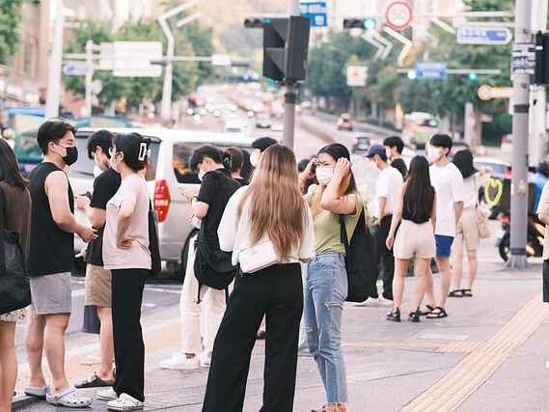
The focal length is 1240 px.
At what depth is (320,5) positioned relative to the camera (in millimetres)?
26930

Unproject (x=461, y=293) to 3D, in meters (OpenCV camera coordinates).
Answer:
(2.34, 1.10, 15.50)

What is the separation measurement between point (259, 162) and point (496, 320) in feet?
21.8

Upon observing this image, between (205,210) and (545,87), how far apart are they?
1116 cm

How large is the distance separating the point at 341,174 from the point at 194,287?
269cm

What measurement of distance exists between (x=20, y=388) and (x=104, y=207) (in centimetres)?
158

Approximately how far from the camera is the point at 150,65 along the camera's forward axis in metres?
64.6

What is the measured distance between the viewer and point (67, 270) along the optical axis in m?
8.40

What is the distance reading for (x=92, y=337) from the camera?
12.3 m

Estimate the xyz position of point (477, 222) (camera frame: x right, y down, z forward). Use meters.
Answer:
(2.46, 0.20, 15.09)

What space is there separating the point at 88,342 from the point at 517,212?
9.50m

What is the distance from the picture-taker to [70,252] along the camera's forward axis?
27.7 ft

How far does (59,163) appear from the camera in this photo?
839 cm

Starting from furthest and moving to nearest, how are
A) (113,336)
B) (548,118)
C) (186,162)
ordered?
(548,118) > (186,162) > (113,336)

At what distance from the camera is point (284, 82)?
51.9 ft

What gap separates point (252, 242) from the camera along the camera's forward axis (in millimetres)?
7052

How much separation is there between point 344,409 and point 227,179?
2.61 meters

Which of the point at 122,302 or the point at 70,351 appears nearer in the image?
the point at 122,302

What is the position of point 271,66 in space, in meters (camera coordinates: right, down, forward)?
(-0.04, -1.76, 15.68)

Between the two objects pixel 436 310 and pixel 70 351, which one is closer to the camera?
pixel 70 351

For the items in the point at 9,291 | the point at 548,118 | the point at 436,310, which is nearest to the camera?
the point at 9,291

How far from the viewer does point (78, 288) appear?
15601 millimetres

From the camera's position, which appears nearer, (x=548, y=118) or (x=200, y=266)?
(x=200, y=266)
